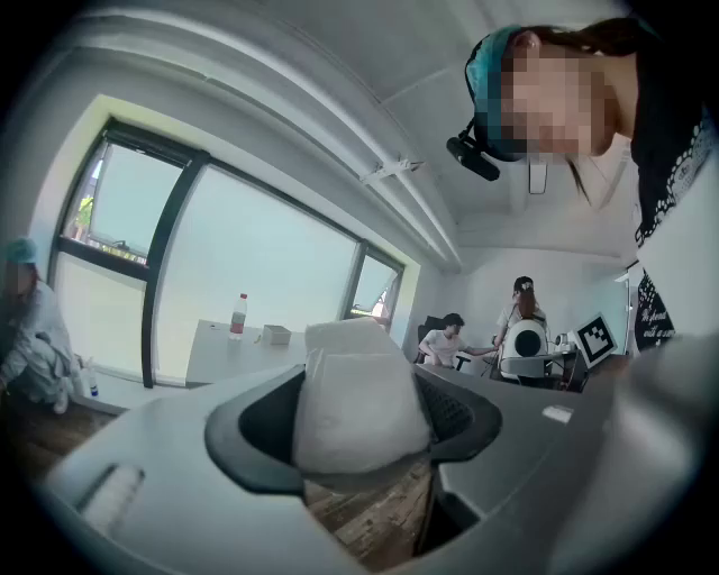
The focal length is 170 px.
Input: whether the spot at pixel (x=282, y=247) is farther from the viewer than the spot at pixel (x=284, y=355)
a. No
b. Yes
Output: b
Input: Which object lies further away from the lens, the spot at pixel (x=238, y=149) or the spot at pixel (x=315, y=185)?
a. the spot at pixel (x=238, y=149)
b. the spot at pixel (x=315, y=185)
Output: b
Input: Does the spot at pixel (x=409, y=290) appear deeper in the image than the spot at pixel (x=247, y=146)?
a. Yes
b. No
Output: a
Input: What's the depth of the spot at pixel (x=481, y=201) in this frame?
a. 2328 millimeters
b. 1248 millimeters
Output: a
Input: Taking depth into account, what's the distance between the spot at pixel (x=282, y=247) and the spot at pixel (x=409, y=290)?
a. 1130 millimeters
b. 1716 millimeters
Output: b
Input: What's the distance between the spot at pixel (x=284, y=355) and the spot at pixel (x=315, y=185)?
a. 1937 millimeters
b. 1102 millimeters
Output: b
